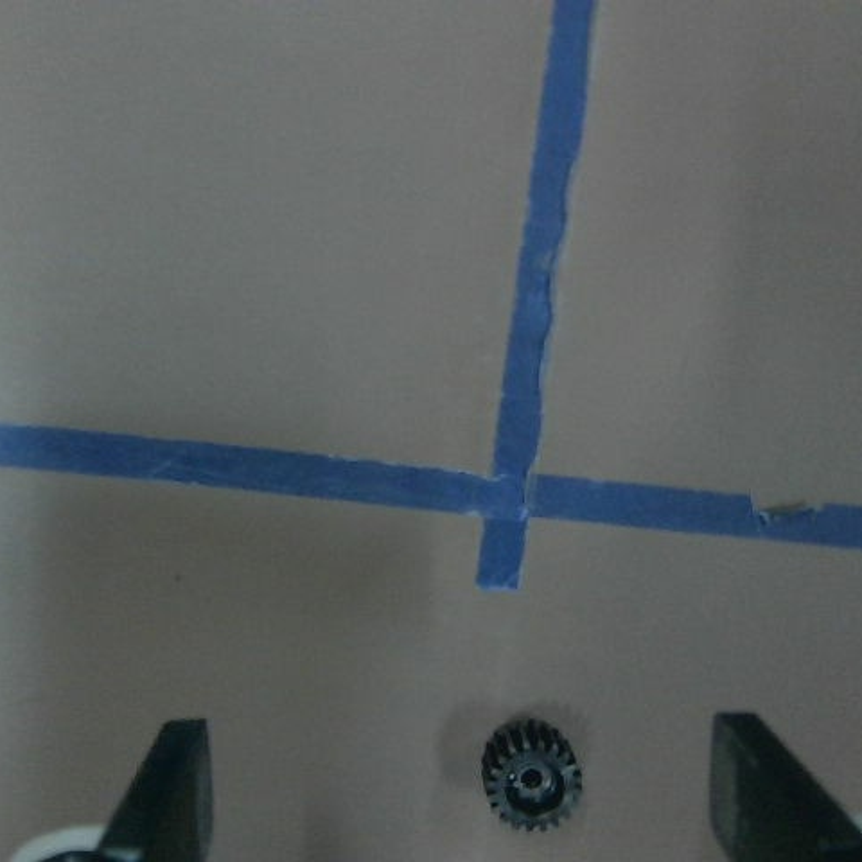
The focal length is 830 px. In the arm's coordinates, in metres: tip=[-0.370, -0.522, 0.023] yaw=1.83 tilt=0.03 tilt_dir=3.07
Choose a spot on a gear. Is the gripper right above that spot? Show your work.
Gear: pixel (532, 776)
Where the gripper would land: (444, 670)
Offset right in the picture ≈ 0.020 m
Offset up in the picture ≈ -0.024 m
Picture right, in the arm's axes = (cos(yaw), sin(yaw)) = (cos(1.83), sin(1.83)) = (-0.256, 0.967)
Picture up, in the arm's axes = (-sin(yaw), cos(yaw)) = (-0.967, -0.256)
Move = offset right * picture right + offset up * picture up = 0.020 * (-0.256, 0.967) + (-0.024) * (-0.967, -0.256) = (0.018, 0.025) m
New position = tip + move = (-0.370, -0.522) + (0.018, 0.025) = (-0.352, -0.497) m
Distance to move = sqrt(0.018^2 + 0.025^2) = 0.031 m
Lined up (within 0.02 m)? 0.031 >= 0.02, so no
